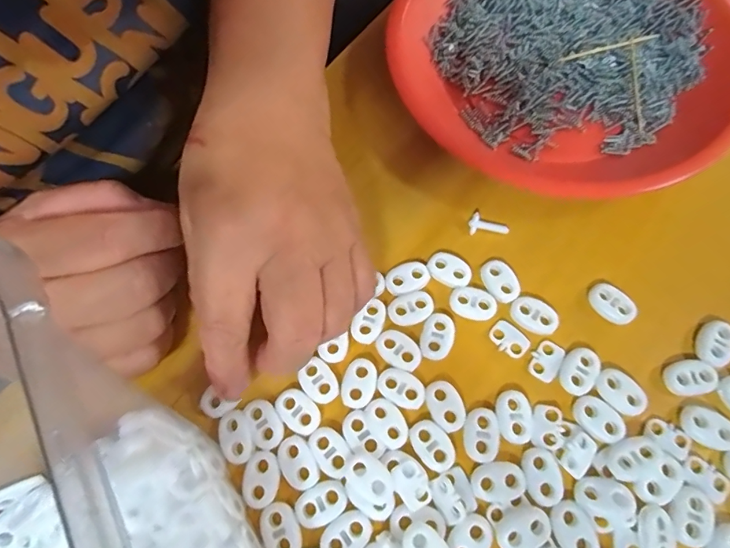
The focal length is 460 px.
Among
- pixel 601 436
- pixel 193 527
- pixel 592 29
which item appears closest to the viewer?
pixel 193 527

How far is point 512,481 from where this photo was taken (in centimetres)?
19.6

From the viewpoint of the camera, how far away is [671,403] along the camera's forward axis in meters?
0.209

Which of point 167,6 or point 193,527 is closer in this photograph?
point 193,527

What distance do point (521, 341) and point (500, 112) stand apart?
0.434 feet

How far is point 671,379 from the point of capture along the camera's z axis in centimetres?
20.8

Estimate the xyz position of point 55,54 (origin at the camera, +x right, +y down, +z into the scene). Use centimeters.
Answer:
(-13.1, -9.3, 19.2)

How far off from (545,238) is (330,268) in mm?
121

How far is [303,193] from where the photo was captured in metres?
0.180

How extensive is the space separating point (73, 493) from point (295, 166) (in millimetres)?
147

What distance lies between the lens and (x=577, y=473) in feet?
0.641

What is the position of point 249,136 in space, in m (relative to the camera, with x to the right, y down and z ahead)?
(-0.046, -0.054, 0.181)

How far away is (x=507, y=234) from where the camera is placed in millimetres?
238

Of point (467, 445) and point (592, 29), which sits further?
point (592, 29)

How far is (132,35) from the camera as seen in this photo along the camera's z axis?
0.692ft

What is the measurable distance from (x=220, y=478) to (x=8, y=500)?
0.273 feet

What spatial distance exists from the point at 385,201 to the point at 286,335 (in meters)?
0.114

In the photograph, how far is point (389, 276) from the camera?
0.752 ft

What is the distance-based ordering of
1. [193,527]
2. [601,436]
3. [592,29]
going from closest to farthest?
[193,527] → [601,436] → [592,29]

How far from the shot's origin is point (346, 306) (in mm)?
190

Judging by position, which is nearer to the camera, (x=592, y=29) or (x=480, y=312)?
(x=480, y=312)

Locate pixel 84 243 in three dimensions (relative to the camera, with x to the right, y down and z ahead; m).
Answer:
(-0.108, -0.012, 0.176)

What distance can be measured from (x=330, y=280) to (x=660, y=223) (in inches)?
7.18
